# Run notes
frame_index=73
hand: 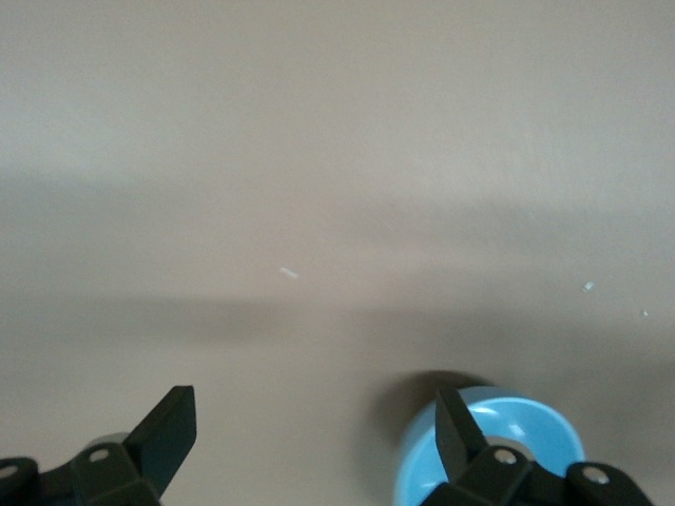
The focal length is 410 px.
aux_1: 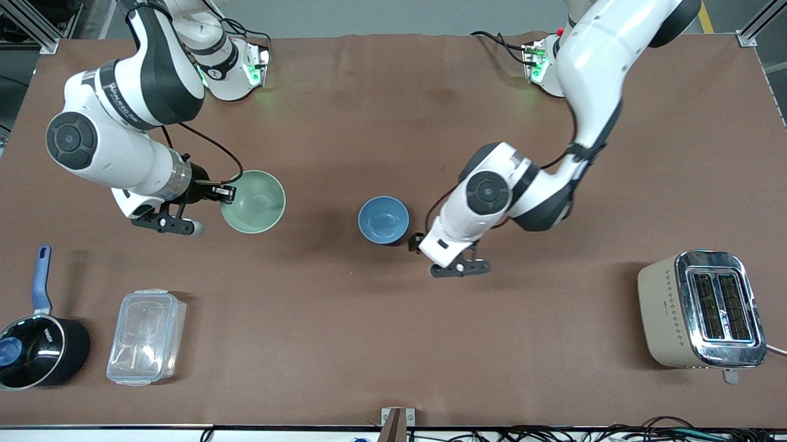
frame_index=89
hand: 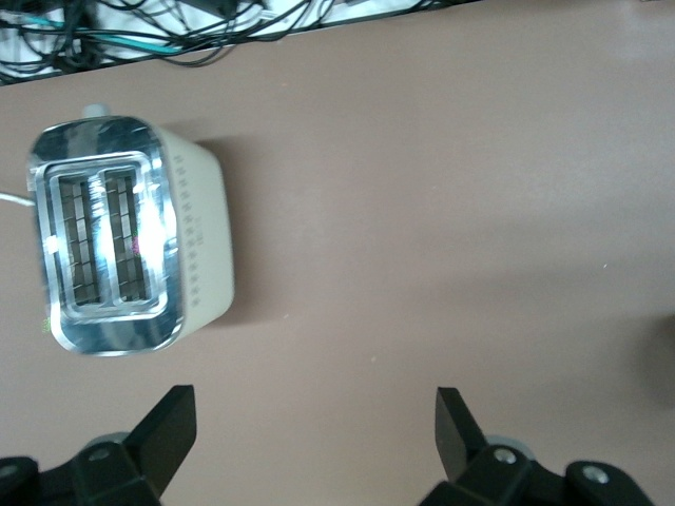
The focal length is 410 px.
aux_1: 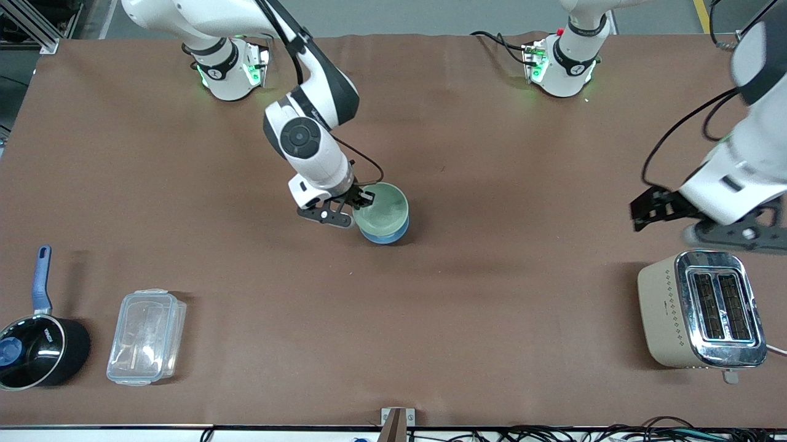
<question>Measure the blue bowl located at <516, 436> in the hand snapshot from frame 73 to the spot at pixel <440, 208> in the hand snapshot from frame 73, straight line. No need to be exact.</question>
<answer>179 mm</answer>
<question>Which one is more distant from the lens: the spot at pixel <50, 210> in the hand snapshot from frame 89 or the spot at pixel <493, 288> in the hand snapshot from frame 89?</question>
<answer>The spot at pixel <493, 288> in the hand snapshot from frame 89</answer>
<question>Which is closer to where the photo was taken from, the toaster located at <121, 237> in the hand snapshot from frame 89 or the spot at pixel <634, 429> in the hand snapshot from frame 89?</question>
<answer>The toaster located at <121, 237> in the hand snapshot from frame 89</answer>
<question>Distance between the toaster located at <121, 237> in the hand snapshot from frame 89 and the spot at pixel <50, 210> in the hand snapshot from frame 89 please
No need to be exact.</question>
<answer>77 mm</answer>
